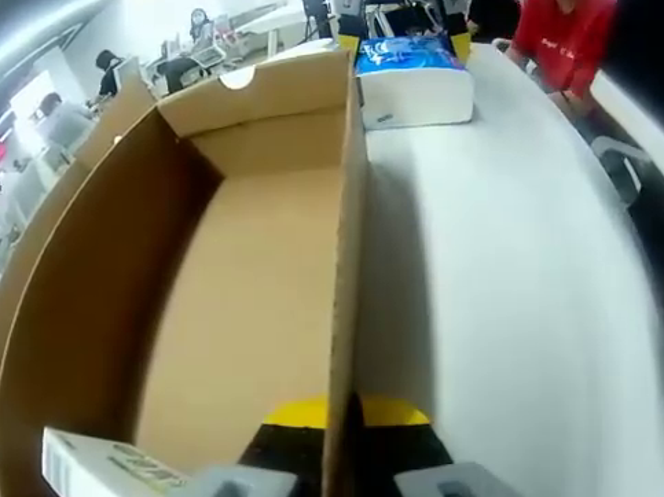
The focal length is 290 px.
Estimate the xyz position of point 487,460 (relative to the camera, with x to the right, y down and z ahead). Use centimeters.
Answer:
(7.0, 9.5, 9.1)

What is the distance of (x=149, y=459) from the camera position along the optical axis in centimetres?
10.8

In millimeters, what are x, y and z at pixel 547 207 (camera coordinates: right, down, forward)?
(151, -32, 162)

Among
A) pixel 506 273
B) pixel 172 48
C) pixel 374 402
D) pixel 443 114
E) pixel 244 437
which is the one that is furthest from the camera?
pixel 172 48

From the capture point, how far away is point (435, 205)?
0.600 feet

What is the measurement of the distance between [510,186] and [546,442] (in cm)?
16.9

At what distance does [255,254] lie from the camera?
0.185 metres

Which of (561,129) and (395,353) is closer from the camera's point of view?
(395,353)

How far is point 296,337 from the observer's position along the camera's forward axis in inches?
5.74

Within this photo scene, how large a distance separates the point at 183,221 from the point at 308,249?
12.1 centimetres

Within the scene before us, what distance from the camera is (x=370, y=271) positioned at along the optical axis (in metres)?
0.164

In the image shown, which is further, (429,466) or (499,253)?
(499,253)

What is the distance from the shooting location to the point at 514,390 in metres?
0.107

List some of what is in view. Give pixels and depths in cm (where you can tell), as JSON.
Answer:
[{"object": "white table", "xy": [512, 294], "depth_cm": 13.6}, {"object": "white pack", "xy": [418, 98], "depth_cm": 21.7}, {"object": "small white carton", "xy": [106, 475]}, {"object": "blue soft tissue pack", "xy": [408, 56], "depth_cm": 20.3}, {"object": "brown cardboard shoe box", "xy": [223, 294], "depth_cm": 17.2}, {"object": "chair", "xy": [615, 164]}]

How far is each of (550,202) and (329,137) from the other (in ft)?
0.554

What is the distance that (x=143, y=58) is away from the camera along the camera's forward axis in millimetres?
2471

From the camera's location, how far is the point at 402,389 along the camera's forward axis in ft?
0.402

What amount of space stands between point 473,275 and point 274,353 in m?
0.116
